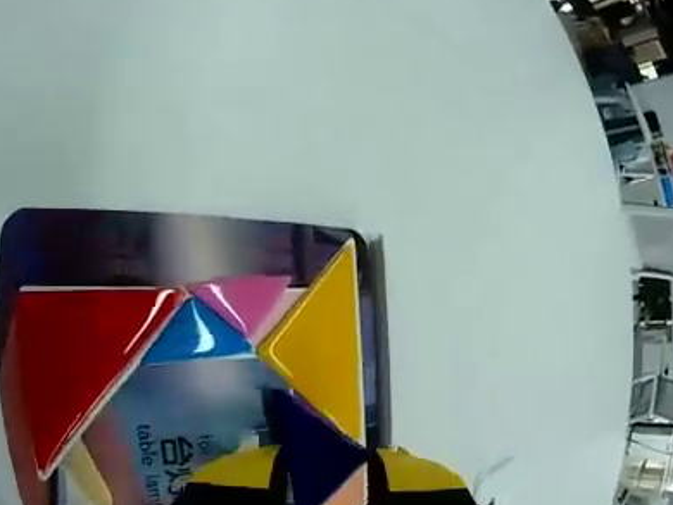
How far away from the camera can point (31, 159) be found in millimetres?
103

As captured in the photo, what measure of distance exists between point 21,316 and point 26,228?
28 mm

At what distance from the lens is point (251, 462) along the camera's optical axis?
0.277 ft

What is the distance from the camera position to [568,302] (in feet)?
1.042

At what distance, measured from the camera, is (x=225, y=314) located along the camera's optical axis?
0.394ft

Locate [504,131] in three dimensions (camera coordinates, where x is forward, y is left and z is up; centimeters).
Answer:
(28.6, -14.8, 10.9)

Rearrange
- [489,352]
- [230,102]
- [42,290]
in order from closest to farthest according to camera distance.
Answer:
[42,290] → [230,102] → [489,352]

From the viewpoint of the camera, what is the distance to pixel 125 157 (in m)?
0.125

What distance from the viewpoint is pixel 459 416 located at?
204 mm

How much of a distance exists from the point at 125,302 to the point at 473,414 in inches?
8.38

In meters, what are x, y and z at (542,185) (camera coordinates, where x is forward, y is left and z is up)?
(0.314, -0.201, 0.069)

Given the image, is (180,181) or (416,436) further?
(416,436)

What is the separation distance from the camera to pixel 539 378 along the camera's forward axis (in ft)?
0.875

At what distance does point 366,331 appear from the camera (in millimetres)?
151

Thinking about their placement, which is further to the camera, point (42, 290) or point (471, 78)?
point (471, 78)

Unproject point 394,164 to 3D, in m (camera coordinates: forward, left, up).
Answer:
(0.201, -0.033, 0.050)

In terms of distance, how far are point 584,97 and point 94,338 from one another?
2.507ft

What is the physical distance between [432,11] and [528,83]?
0.165 m

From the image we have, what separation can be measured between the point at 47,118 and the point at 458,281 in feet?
0.767

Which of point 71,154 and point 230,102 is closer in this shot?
point 71,154

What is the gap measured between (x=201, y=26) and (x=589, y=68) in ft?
16.066

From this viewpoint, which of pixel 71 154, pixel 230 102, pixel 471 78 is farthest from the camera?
pixel 471 78

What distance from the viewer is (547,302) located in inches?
11.32
